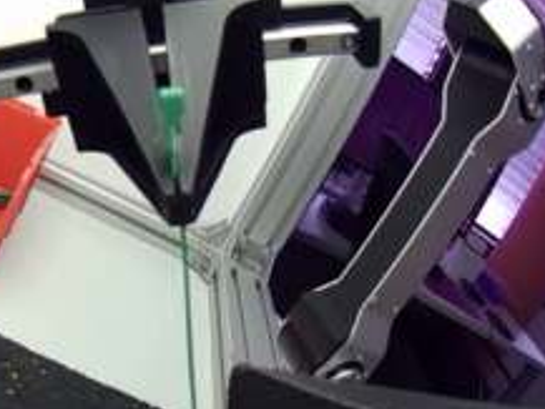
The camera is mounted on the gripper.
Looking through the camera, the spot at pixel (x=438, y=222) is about 0.408 metres away.
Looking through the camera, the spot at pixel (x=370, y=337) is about 0.420 metres away.
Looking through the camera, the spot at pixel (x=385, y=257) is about 0.420 metres away.
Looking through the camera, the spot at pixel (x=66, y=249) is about 0.654 metres away.
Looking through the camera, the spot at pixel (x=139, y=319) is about 0.612 metres away.
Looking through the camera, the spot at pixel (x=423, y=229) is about 0.406 metres away.
